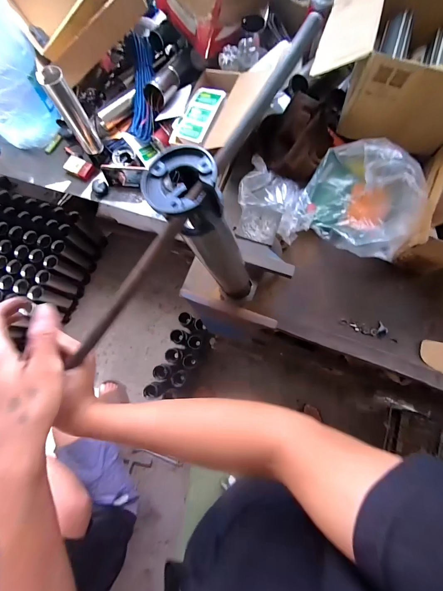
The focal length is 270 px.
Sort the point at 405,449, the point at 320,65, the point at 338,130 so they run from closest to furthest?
the point at 320,65, the point at 338,130, the point at 405,449

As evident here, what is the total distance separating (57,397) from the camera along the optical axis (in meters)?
0.253

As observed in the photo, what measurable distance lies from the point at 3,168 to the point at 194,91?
0.767 meters

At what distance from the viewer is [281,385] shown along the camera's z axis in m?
1.395

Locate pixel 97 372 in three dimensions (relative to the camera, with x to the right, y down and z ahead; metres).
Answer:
(-0.646, 0.399, 1.415)

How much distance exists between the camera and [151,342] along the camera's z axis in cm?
145.5

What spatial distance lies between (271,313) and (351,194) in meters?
0.365

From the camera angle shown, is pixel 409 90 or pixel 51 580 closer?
pixel 51 580

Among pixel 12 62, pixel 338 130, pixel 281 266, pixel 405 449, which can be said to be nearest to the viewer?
pixel 281 266

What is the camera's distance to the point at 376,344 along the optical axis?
0.696 m

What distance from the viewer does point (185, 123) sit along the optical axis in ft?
2.805

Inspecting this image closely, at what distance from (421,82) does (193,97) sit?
23.96 inches

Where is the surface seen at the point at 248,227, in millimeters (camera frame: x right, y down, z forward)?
(62, -154, 616)

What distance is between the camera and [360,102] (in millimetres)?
650

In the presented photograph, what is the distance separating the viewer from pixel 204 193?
274mm

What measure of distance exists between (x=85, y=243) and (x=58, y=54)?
767 millimetres

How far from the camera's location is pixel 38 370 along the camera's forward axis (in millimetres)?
249

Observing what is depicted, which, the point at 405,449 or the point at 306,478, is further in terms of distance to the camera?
the point at 405,449

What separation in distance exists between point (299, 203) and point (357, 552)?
663 mm

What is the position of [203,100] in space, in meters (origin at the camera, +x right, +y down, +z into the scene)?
(-0.055, -0.604, 0.842)

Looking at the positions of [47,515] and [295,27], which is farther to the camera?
[295,27]

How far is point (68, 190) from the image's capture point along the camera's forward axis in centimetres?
97.4

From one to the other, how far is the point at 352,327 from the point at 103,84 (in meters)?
1.166
